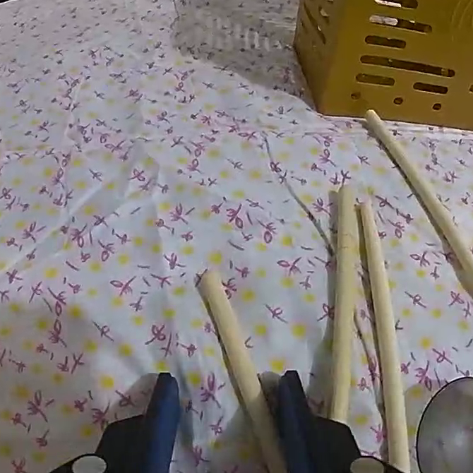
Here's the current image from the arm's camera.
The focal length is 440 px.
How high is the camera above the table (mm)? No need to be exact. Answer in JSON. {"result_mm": 123}
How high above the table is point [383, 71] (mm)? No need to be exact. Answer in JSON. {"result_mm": 25}
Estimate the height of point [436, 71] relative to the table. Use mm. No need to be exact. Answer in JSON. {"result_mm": 30}
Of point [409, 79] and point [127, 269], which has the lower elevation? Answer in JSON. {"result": "point [127, 269]"}
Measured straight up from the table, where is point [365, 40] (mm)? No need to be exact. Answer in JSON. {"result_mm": 39}
